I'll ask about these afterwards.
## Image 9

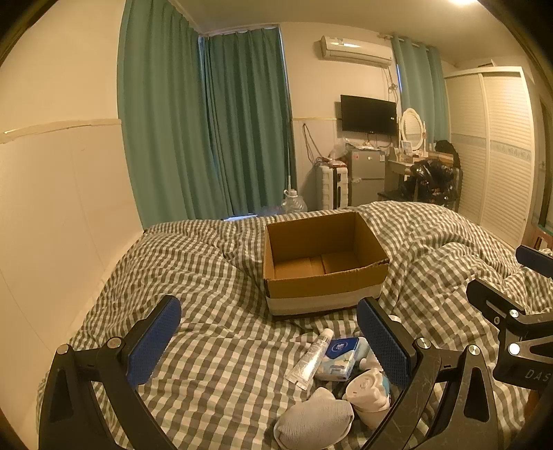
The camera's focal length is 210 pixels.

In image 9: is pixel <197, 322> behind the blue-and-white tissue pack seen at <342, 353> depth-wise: yes
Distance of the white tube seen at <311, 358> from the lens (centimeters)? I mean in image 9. 25.9
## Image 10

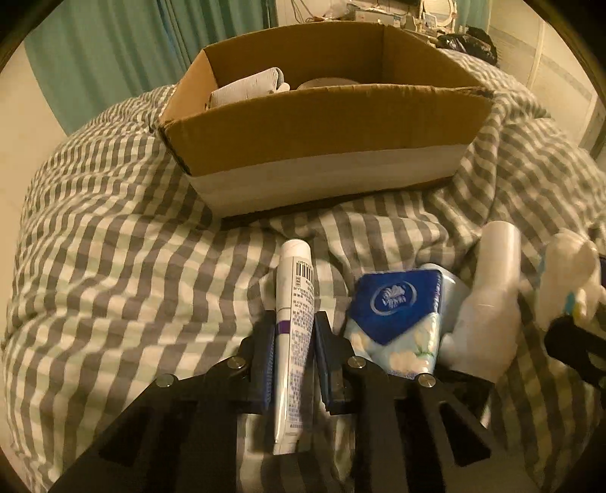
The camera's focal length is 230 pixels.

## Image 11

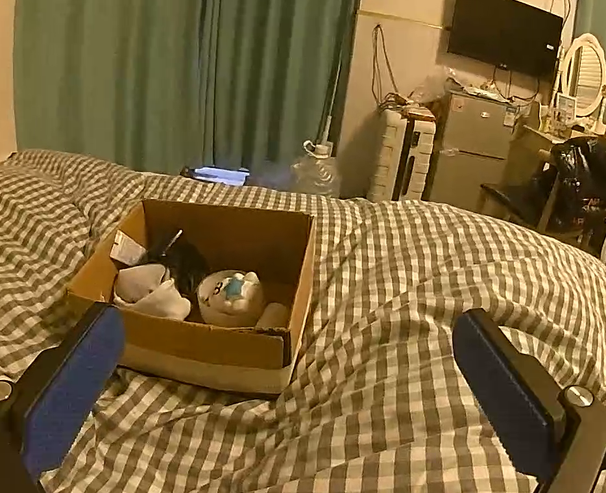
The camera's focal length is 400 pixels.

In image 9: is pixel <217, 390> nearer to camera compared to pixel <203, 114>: yes
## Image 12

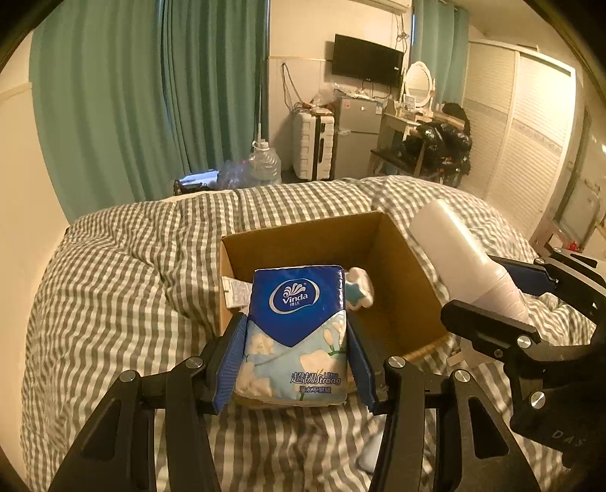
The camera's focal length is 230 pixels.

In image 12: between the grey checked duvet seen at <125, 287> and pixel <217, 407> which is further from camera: grey checked duvet seen at <125, 287>
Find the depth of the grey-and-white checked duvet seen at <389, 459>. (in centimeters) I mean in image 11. 21.7
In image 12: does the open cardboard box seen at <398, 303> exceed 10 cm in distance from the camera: yes
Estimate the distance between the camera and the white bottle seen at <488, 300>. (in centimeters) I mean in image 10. 9.5
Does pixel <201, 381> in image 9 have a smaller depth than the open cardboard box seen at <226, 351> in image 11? yes
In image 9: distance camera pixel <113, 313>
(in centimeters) 31.8
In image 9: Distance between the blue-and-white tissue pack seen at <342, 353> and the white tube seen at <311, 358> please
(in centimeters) 4.4
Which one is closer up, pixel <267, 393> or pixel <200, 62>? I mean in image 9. pixel <267, 393>
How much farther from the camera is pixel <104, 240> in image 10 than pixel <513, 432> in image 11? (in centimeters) 3.6
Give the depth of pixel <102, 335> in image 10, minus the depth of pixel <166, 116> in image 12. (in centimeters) -144.7
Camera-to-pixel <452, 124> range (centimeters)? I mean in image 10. 10.6
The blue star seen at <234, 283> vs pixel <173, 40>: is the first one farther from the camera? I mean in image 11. no
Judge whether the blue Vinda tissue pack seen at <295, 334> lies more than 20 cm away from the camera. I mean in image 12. no
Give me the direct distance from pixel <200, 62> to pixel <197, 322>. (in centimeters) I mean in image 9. 251.2
